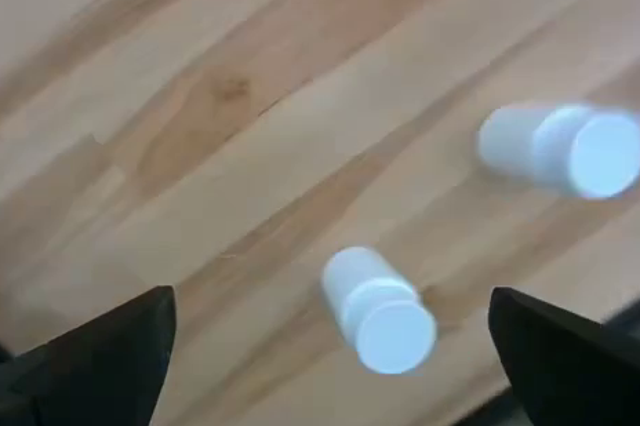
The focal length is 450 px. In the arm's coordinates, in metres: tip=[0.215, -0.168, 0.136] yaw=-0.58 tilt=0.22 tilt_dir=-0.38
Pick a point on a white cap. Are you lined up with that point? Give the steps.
White cap: pixel (384, 320)
Where the gripper would land: (259, 187)
Gap right in the picture ≈ 0.045 m
Gap up in the picture ≈ -0.047 m
Picture right, in the arm's axes = (cos(yaw), sin(yaw)) = (cos(-0.58), sin(-0.58)) = (0.836, -0.548)
Picture up, in the arm's axes = (-sin(yaw), cos(yaw)) = (0.548, 0.836)
Move = gap right × picture right + gap up × picture up = 0.045 × (0.836, -0.548) + (-0.047) × (0.548, 0.836) = (0.012, -0.064) m
New position = tip + move = (0.215, -0.168) + (0.012, -0.064) = (0.227, -0.232) m
Length of the move = √(0.012² + (-0.064)²) = 0.065 m
Lined up (within 0.02 m)? 0.065 ≥ 0.02, so no
